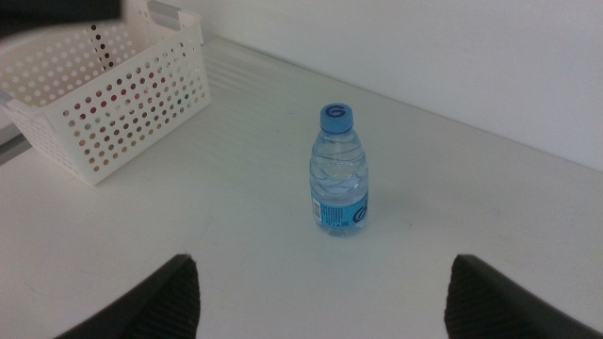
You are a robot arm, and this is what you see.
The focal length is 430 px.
How far laterally do the gripper fingers have to travel to be aligned with the bottle at column 337, row 174? Roughly is fine.
I'd say 29 millimetres to the right.
Tool tip moves 100 millimetres along its heading. Still short of the bottle at column 337, row 174 afterwards?
yep
